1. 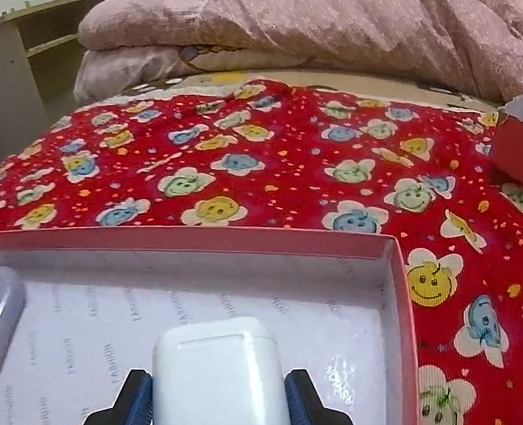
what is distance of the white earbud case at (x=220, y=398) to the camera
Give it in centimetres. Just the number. 9.9
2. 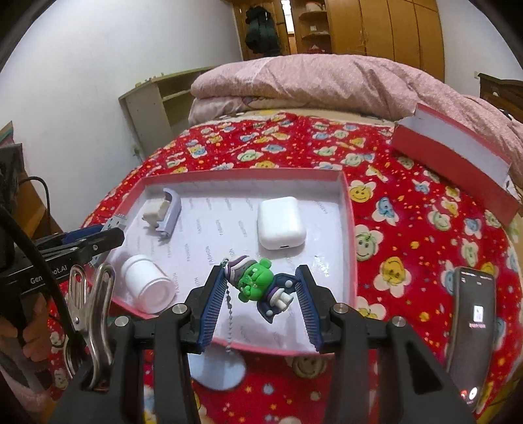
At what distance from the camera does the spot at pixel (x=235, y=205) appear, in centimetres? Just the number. 23.4
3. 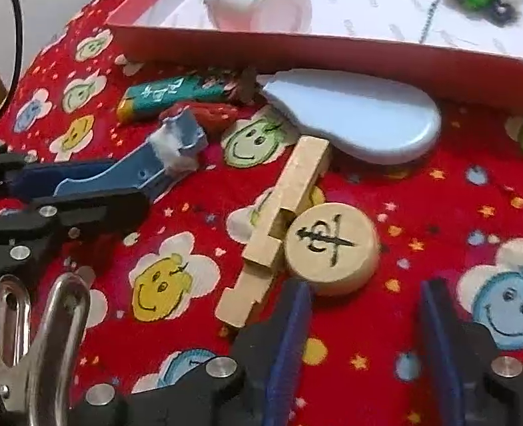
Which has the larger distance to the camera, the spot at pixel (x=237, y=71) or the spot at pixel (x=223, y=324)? spot at pixel (x=237, y=71)
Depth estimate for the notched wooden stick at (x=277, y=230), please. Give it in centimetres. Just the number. 14.2
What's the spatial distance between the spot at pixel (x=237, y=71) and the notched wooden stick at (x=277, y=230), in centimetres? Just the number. 9.5
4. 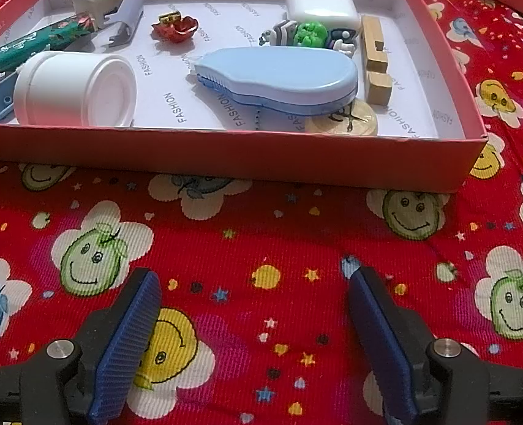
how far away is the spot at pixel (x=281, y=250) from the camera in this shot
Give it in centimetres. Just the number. 13.2
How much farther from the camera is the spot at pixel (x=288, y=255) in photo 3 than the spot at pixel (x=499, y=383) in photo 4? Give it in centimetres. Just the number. 6.4
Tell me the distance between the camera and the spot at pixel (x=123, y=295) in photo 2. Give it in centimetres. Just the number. 17.5
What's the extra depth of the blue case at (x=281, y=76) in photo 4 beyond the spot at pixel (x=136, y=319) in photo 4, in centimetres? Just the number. 5.1
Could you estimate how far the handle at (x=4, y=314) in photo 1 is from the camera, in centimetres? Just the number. 17.1
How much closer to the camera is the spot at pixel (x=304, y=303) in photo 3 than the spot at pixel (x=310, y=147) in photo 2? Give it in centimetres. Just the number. 22.1
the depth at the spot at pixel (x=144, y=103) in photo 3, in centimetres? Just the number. 20.9
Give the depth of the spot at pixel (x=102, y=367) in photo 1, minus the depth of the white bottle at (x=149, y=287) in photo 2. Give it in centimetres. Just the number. 2.1
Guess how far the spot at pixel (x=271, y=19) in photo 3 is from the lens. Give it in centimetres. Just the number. 18.1
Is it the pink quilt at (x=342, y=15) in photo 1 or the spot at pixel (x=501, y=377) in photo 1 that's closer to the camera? spot at pixel (x=501, y=377) in photo 1
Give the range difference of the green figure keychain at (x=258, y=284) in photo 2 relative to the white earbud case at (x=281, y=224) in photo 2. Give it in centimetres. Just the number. -7.2
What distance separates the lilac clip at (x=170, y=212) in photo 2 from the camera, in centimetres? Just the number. 22.1
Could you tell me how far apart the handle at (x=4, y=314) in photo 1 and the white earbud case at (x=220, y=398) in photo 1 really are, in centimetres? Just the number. 15.2
